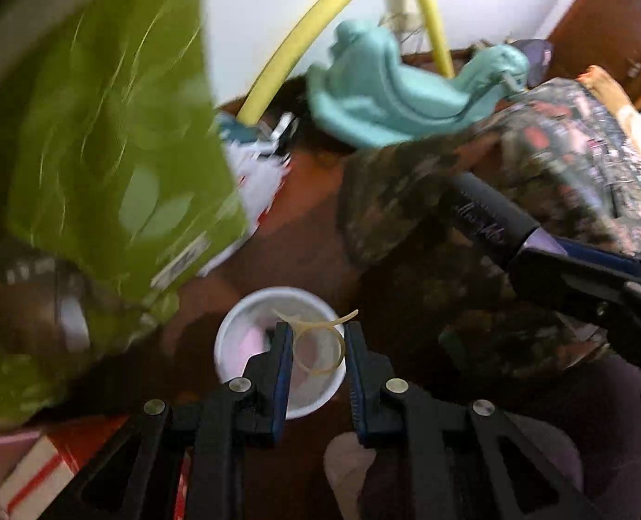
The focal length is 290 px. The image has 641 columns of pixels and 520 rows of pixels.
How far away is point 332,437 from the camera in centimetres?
51.6

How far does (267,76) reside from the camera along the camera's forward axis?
24.40 inches

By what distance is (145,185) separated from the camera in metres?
0.130

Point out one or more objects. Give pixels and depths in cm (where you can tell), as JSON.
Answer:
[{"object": "shiny green bag", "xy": [109, 122], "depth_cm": 8.4}, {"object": "dark brown worktop", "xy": [310, 201], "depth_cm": 68.5}, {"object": "white foam cup", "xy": [245, 331]}]

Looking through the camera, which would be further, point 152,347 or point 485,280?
point 152,347

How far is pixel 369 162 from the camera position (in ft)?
1.055

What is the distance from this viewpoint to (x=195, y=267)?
9.35 inches

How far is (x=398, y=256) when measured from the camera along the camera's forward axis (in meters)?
0.461

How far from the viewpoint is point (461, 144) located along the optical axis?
0.727 ft

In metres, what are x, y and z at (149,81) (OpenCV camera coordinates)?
(-0.071, -0.075, 0.086)

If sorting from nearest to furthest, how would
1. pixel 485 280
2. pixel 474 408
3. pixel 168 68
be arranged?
pixel 474 408
pixel 168 68
pixel 485 280

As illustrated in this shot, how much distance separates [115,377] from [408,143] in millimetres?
691

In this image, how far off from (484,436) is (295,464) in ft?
1.926

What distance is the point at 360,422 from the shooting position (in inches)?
2.73

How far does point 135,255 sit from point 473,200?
19.4 centimetres

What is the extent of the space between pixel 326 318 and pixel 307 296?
0.136 ft

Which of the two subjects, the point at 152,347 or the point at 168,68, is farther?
the point at 152,347

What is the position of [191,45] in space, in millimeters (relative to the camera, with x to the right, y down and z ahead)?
(-57, -95, 90)
